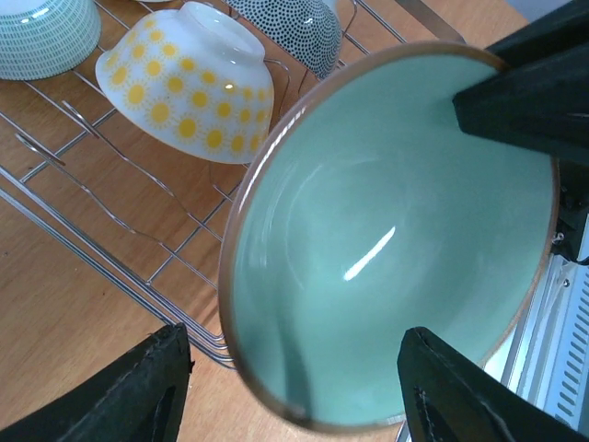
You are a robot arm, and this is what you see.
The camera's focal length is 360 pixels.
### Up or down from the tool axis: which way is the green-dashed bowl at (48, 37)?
Up.

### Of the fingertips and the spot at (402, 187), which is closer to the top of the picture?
The spot at (402, 187).

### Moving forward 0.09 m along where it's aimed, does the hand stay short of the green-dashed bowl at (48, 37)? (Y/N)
Y.

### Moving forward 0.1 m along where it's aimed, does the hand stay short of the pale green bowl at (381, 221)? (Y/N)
N.

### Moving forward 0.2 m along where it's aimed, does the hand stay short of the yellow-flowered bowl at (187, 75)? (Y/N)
N.

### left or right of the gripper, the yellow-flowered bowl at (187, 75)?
Left.

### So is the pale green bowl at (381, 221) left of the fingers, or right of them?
Right.

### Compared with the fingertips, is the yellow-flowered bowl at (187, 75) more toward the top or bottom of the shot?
Top.

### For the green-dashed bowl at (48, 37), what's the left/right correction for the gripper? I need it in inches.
6.8 in left.

